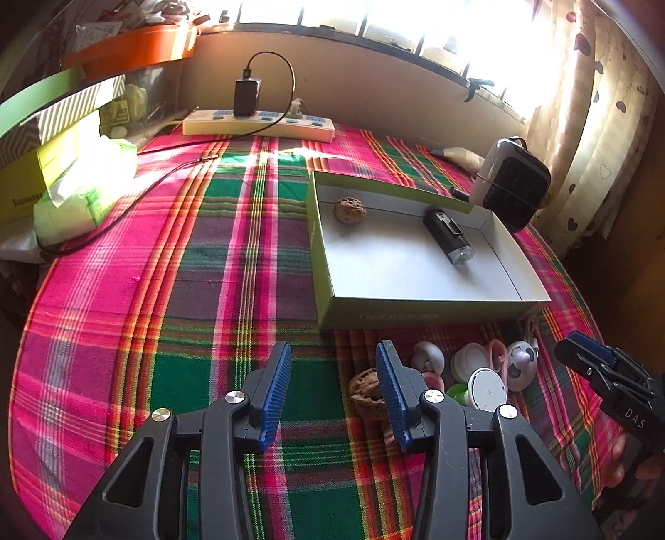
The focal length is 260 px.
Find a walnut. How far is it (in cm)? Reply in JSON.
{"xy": [349, 210], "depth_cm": 21.9}
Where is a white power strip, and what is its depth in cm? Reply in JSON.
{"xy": [202, 122], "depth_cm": 31.2}
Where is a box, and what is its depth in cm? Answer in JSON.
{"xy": [382, 272], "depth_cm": 20.8}
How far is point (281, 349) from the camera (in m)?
0.109
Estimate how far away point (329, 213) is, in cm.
24.0
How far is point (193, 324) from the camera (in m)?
0.143
